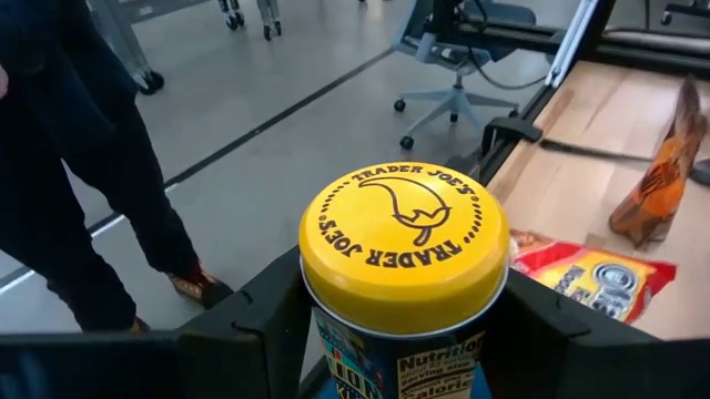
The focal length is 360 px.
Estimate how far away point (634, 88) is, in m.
0.494
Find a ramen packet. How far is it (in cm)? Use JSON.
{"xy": [612, 282], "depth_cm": 22.2}
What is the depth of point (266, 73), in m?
2.596
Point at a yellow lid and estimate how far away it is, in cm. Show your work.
Position in the image: (405, 236)
Edge pixels: (301, 248), (507, 248)
Span in the image = 507 - 301 = 206 px
True span ≈ 4.3 cm
Distance = focal length · true span / span in the image = 360 · 4.3 / 206 = 7.5 cm
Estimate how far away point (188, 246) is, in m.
1.067
